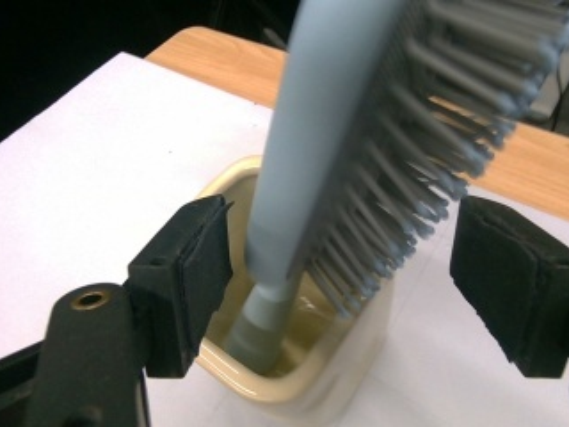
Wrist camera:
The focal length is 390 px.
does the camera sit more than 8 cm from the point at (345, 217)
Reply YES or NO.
YES.
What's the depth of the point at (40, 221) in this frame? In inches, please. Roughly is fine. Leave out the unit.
13
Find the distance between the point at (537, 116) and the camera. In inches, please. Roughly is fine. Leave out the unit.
45
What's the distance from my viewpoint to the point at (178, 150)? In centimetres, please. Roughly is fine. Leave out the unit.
34
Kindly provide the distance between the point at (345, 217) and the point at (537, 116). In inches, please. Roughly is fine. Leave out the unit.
51
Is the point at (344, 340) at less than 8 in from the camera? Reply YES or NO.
YES.
